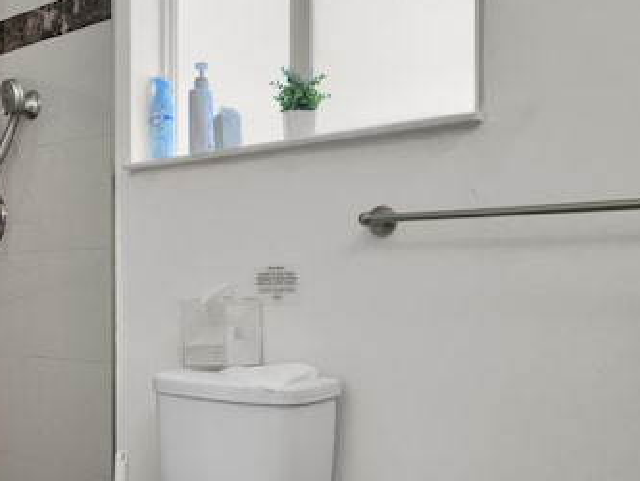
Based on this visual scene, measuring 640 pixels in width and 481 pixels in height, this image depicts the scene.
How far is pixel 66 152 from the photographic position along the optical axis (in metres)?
1.77

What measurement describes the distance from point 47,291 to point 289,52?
0.85m

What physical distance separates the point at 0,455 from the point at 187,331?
75 cm

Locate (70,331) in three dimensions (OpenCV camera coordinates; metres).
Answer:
(-0.63, 0.23, 1.72)

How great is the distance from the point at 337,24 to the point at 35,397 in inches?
46.9

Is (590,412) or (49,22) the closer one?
(590,412)

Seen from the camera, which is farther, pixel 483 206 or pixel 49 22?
pixel 49 22

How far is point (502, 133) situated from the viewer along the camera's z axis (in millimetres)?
1252

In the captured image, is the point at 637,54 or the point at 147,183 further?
the point at 147,183

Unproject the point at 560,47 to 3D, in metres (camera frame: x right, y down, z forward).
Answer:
(0.39, -0.32, 1.22)

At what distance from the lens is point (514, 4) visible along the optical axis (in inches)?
49.8

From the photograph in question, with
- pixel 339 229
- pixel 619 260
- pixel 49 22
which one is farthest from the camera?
pixel 49 22

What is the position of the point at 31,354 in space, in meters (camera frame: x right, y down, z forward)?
(-0.76, 0.30, 1.78)

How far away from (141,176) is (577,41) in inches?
37.6

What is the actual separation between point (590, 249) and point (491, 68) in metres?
0.35

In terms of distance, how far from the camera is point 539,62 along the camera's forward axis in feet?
4.05

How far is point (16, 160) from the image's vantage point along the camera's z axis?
185cm

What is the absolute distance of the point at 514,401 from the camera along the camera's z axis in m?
1.22

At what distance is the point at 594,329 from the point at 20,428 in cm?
142

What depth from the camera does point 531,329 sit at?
47.6 inches

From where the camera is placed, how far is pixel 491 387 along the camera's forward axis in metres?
1.24

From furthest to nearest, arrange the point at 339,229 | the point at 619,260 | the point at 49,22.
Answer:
the point at 49,22 > the point at 339,229 > the point at 619,260

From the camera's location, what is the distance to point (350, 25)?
1617 mm
